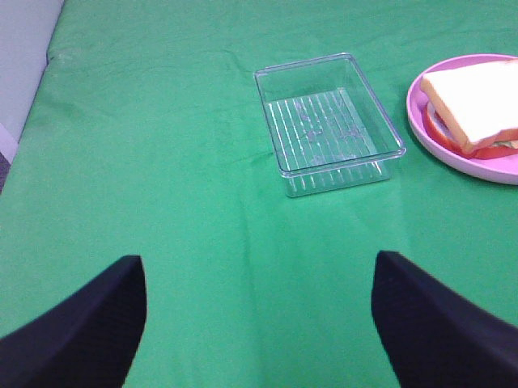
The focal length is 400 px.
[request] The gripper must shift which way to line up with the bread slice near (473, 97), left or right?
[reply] For alignment with the bread slice near (473, 97), the direction of travel is right.
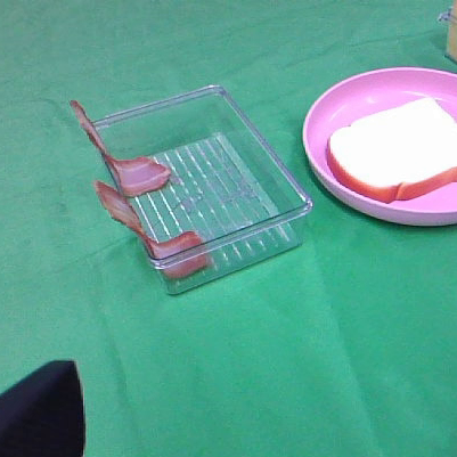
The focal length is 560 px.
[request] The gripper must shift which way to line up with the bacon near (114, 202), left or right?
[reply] For alignment with the bacon near (114, 202), the direction of travel is left.
